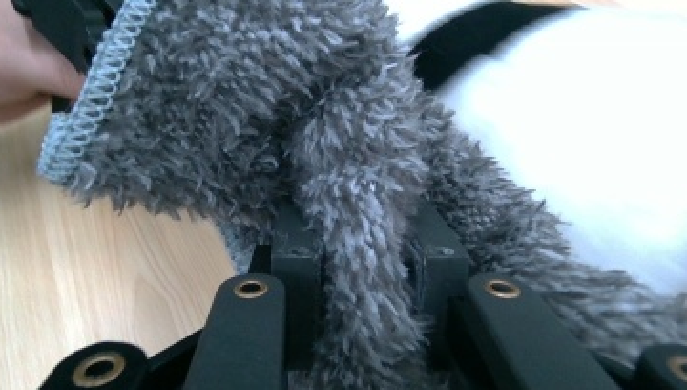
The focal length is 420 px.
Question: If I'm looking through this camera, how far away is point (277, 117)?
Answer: Roughly 3.4 in

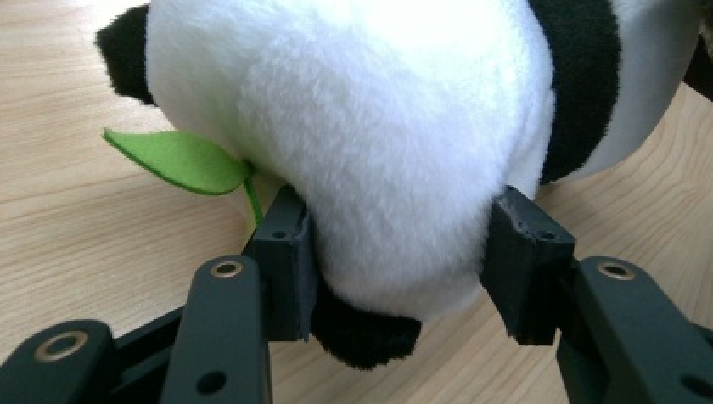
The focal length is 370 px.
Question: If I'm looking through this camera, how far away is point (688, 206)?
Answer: Roughly 10.4 in

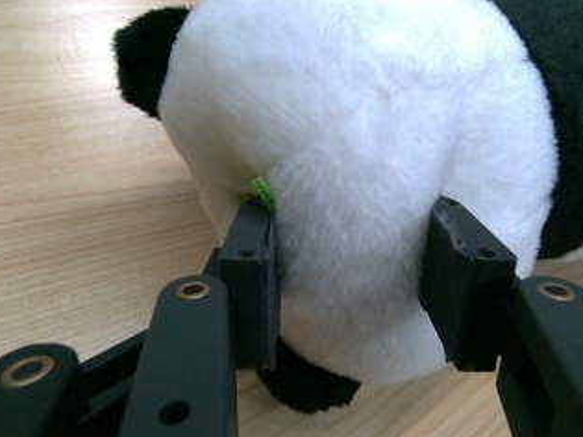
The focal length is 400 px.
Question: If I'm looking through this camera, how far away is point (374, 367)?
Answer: Roughly 4.6 in

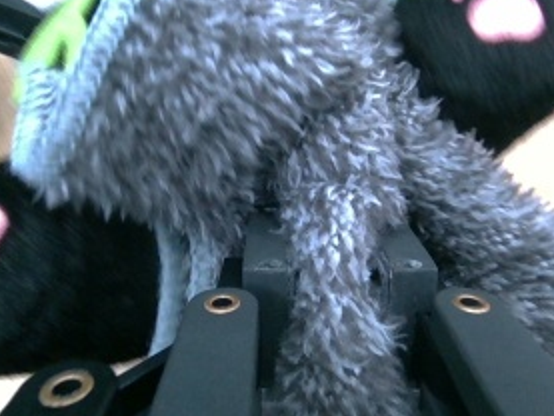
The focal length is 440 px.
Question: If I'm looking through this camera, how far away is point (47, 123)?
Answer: Roughly 3.7 in

